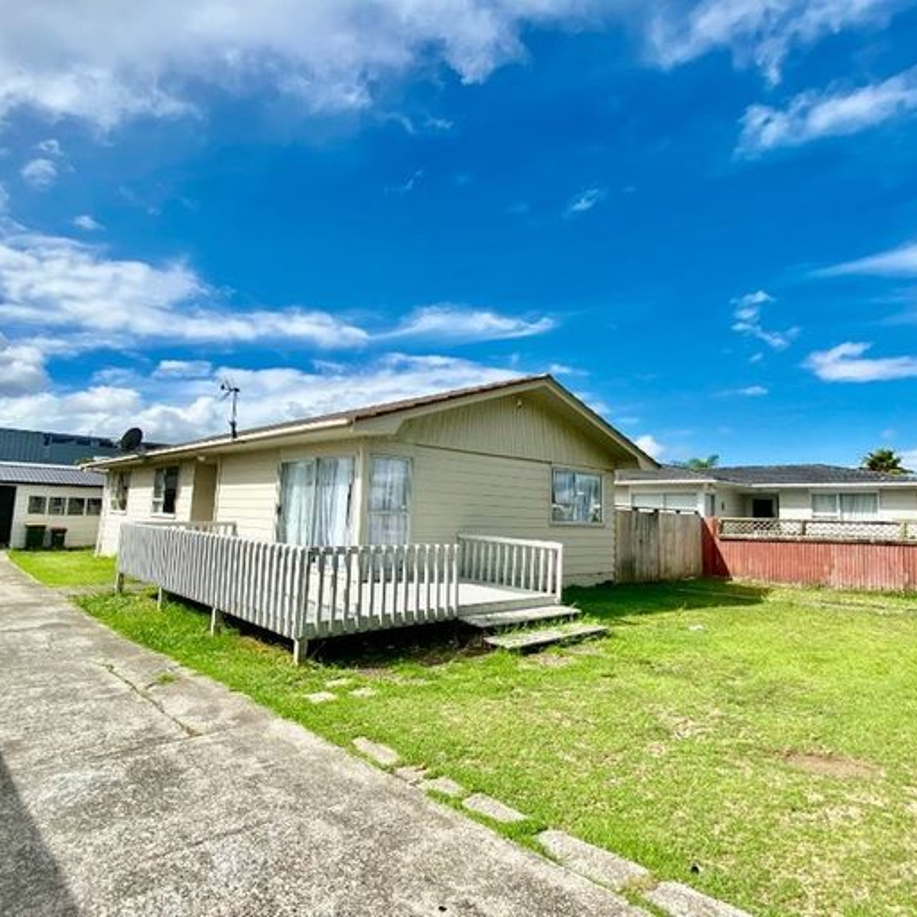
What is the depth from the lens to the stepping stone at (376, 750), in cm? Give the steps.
Edges: (353, 739), (397, 763)
True span across the line of sight ≈ 35.4 cm
Span in the image = √((397 − 353)² + (763 − 739)²) = 50 px
Focal length ≈ 600 px
Depth = focal length × true span ÷ span in the image = 600 × 35.4 ÷ 50 = 424.8 cm
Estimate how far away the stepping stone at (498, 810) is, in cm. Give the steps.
Edges: (465, 797), (523, 821)
True span across the line of sight ≈ 35.1 cm
Span in the image = √((523 − 465)² + (821 − 797)²) = 63 px
Depth = focal length × true span ÷ span in the image = 600 × 35.1 ÷ 63 = 334.3 cm
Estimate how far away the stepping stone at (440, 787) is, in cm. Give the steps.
Edges: (420, 782), (462, 794)
True span across the line of sight ≈ 27.0 cm
Span in the image = √((462 − 420)² + (794 − 782)²) = 44 px
Depth = focal length × true span ÷ span in the image = 600 × 27.0 ÷ 44 = 368.2 cm
